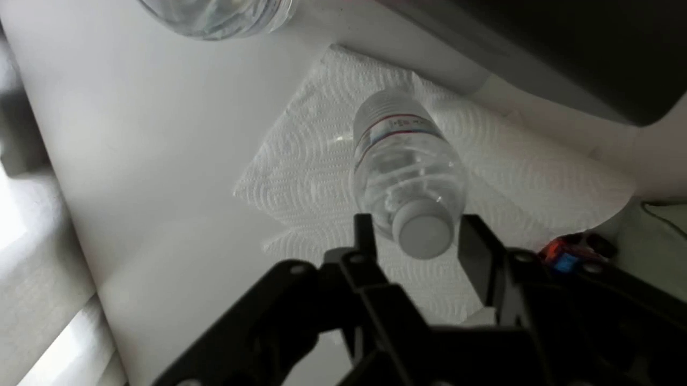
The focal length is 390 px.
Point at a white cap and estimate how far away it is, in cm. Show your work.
Location: (423, 221)
Edges: (404, 205), (443, 252)
Size in pixels = sqrt((443 - 404)**2 + (252 - 205)**2) = 61 px
Physical size ~ 2.6 cm
Depth = focal length * physical size / size in pixels = 390 * 2.6 / 61 = 16.6 cm
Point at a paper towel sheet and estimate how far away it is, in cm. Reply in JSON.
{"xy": [545, 193], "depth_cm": 34.9}
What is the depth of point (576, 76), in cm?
14.7
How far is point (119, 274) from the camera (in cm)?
41.8
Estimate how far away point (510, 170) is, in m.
0.347
